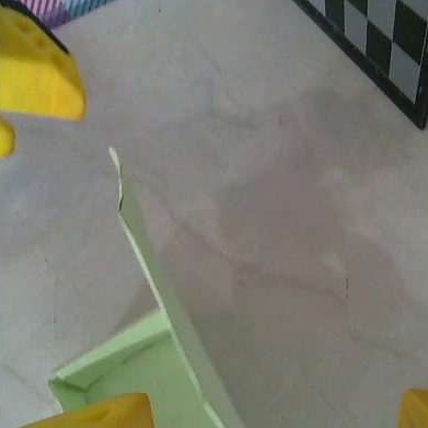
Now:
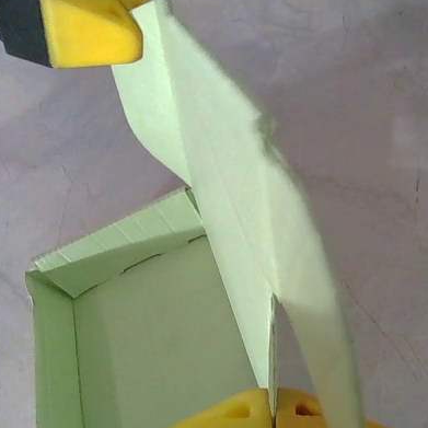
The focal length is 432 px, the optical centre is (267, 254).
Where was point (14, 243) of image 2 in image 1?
[13, 337]
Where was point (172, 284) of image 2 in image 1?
[166, 372]
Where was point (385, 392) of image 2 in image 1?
out of view
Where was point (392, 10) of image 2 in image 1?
[319, 115]
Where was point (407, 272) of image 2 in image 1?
[343, 356]
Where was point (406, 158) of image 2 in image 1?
[337, 259]
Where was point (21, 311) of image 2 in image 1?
[34, 402]
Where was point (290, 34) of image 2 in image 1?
[236, 131]
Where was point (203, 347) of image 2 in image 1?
[199, 424]
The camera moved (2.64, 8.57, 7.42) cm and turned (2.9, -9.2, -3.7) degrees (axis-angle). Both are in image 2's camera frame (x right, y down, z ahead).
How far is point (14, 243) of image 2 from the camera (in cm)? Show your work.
Same point in image 1: (13, 337)
Lens distortion: small
Without the rotation = (13, 337) rotated by (-2.9, 9.2, 3.7) degrees = (92, 339)
Parallax in y = 339 − 243 = 96 px
Pixels from centre = 339 − 254 = 85 px
Depth = (focal length × move down − pixels from centre × move ahead) ÷ parallax = (432 × 8.57 − 85 × 7.42) ÷ 96 = (3702.24 − 630.7) ÷ 96 = 3071.54 ÷ 96 = 32.0 cm
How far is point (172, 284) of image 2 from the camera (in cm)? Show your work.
Same point in image 1: (166, 372)
Lens distortion: small
Without the rotation = (166, 372) rotated by (-2.9, 9.2, 3.7) degrees = (228, 388)
Parallax in y = 388 − 284 = 104 px
Pixels from centre = 388 − 254 = 134 px
Depth = (focal length × move down − pixels from centre × move ahead) ÷ parallax = (432 × 8.57 − 134 × 7.42) ÷ 104 = (3702.24 − 994.28) ÷ 104 = 2707.96 ÷ 104 = 26.0 cm
